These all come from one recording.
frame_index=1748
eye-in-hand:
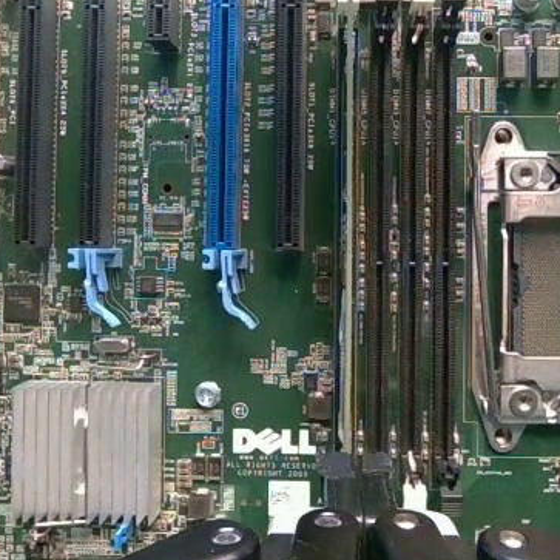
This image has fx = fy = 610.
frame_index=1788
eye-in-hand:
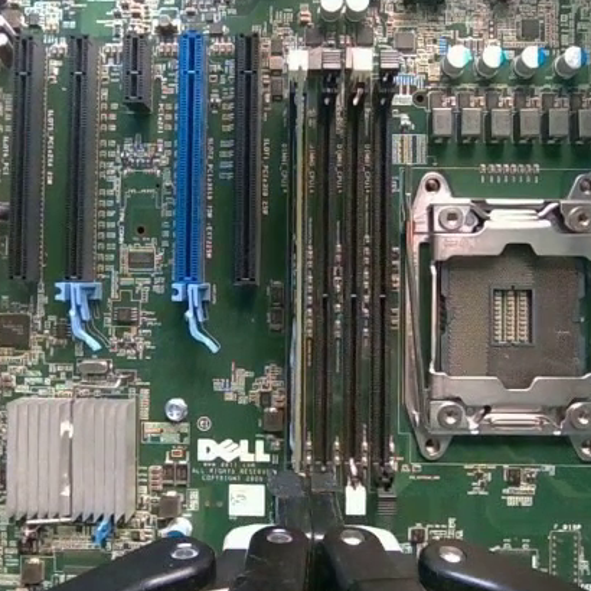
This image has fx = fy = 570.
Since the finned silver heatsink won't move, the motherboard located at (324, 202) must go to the left in the image to meet it.
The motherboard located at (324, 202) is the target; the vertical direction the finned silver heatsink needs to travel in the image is up.
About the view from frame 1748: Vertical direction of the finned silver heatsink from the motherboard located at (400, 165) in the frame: down
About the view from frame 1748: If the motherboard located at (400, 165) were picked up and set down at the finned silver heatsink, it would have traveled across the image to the left.
